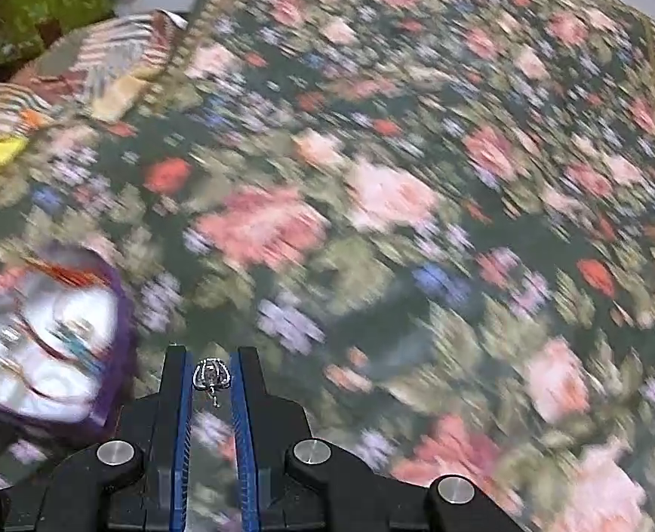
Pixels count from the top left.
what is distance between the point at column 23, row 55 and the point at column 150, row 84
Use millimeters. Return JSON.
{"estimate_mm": 1183}

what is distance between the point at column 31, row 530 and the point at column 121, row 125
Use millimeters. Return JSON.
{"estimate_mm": 326}

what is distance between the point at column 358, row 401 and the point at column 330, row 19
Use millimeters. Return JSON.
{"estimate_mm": 525}

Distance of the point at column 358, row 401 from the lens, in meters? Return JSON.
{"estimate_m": 0.199}

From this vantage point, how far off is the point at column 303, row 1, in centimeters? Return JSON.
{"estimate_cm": 55.4}

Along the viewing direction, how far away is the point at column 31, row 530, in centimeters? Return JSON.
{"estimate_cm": 5.5}

